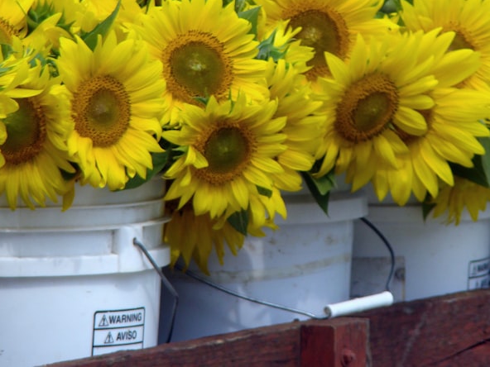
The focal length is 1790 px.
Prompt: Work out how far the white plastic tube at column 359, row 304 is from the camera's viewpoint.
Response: Approximately 2.18m.

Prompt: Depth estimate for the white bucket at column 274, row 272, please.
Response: Approximately 2.20m.

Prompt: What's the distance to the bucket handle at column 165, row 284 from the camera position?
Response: Approximately 2.16m.

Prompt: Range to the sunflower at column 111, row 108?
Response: Approximately 1.99m.

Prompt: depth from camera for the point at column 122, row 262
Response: Approximately 2.01m.

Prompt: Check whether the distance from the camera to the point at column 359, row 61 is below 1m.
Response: No.

